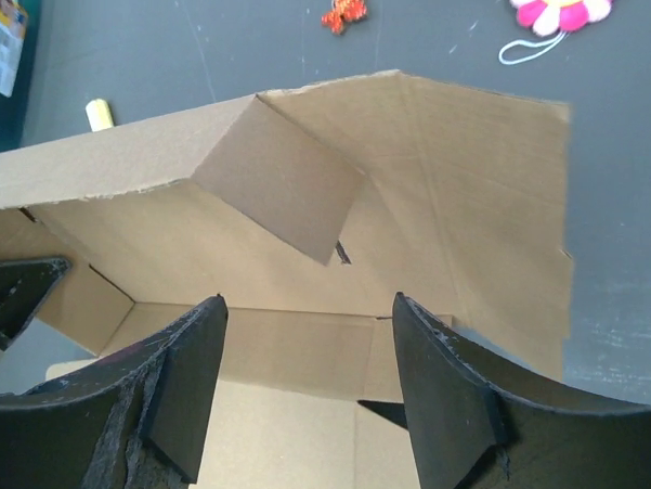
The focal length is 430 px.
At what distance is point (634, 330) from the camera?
254 mm

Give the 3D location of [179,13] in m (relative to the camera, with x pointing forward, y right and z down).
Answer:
(0.463, -0.161, -0.254)

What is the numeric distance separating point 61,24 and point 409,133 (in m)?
0.597

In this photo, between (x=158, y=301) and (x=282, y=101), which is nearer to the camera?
(x=282, y=101)

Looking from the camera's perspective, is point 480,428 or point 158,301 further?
point 158,301

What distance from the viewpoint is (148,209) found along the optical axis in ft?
0.901

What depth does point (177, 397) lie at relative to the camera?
95 millimetres

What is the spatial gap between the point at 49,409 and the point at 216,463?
30.7cm

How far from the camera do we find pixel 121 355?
0.299ft

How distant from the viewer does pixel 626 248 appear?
26.3 centimetres

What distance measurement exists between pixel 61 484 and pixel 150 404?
0.078 feet

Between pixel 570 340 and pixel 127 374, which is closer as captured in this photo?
pixel 127 374

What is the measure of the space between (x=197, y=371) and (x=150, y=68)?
45.1 cm

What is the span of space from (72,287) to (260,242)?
0.199 m

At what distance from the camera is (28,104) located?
54.5 cm

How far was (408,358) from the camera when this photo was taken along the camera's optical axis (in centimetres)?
12.4

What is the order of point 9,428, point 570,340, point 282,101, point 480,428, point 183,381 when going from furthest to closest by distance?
point 570,340, point 282,101, point 183,381, point 480,428, point 9,428

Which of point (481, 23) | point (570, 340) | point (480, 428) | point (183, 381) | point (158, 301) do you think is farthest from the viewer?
point (158, 301)

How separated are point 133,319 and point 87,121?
255mm

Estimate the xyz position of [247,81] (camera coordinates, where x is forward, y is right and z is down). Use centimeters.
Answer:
(40.7, -7.5, -15.6)

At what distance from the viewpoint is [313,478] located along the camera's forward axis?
0.287m

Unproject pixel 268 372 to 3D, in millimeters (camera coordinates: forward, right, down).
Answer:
(316, -43, 96)

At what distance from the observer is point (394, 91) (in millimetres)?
148
